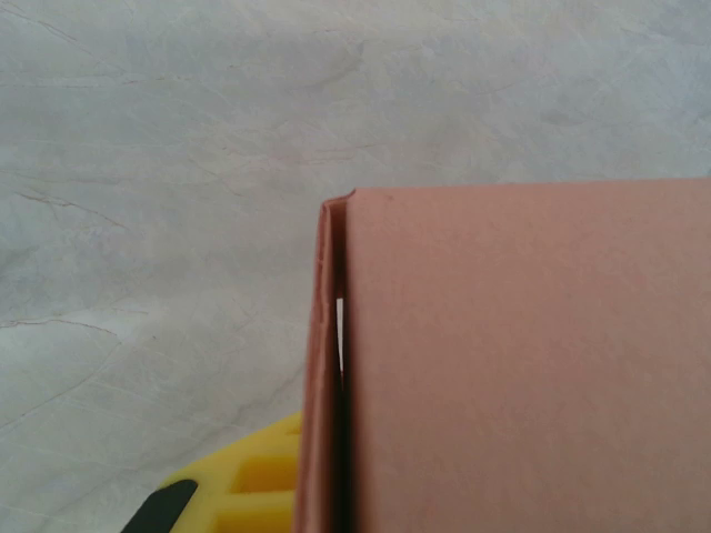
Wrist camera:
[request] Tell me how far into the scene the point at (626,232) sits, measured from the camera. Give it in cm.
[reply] 6.5 centimetres
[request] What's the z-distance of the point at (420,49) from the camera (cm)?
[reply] 32.5 centimetres
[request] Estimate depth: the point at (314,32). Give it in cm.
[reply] 29.8 centimetres
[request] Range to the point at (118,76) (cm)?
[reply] 24.5 centimetres
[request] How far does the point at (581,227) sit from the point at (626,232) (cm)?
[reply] 0.6 centimetres
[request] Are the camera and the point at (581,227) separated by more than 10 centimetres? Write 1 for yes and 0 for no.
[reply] 0
